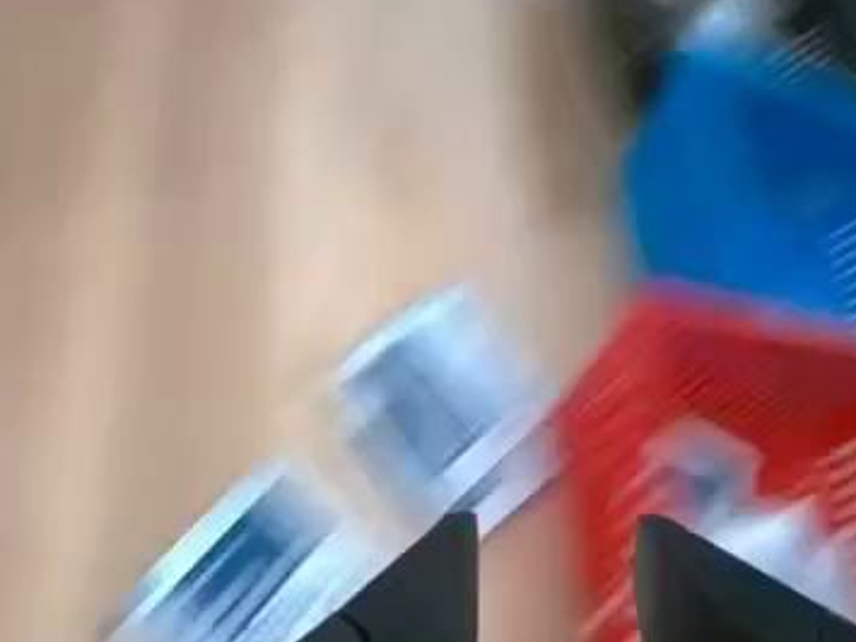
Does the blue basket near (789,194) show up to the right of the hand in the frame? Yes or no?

yes

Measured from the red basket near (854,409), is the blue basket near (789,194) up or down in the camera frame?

up

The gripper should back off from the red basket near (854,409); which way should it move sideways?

left

